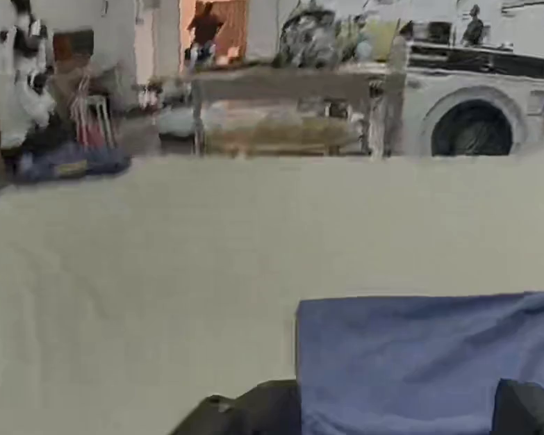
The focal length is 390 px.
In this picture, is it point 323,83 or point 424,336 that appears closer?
point 424,336

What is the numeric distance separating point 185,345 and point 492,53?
1438 mm

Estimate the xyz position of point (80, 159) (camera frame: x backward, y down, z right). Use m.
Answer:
(-0.928, -0.136, -0.481)

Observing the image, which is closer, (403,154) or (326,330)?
(326,330)

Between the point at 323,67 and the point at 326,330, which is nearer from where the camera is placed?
the point at 326,330

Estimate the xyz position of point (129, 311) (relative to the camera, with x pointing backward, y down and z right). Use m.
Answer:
(-0.441, 0.105, -0.168)

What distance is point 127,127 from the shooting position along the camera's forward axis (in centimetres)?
475.5

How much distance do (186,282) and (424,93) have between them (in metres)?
1.21

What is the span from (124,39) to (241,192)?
19.244 feet

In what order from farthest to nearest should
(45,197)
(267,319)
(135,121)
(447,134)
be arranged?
1. (135,121)
2. (447,134)
3. (45,197)
4. (267,319)

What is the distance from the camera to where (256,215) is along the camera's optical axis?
66.4 cm

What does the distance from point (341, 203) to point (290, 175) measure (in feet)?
0.62

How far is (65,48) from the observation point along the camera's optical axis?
4.54m

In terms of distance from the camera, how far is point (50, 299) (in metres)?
0.47

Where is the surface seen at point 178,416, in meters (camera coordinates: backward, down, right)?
(-0.307, 0.163, -0.087)

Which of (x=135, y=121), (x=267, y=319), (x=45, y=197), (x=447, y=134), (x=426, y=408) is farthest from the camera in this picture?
(x=135, y=121)

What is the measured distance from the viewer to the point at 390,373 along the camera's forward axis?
319 mm

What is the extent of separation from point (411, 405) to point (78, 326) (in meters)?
0.36

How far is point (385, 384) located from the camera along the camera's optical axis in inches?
12.18

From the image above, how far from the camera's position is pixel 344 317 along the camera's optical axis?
0.39 meters

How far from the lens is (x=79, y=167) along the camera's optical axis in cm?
87.0

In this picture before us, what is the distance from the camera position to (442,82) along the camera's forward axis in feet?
4.31

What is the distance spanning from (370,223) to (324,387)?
344 mm
